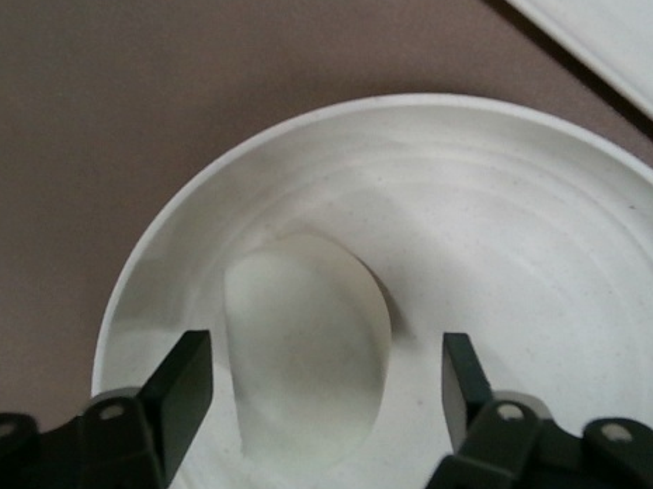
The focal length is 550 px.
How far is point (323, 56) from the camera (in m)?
0.17
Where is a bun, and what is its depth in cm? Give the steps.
Position in the image: (308, 350)
Edge pixels: (293, 235), (328, 467)
Apparent size = √((328 − 293)² + (467 − 235)²) = 235 px
Actual size ≈ 6.0 cm
Depth = focal length × actual size / apparent size = 550 × 6.0 / 235 = 14.0 cm
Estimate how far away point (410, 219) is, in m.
0.17
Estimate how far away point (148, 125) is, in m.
0.18
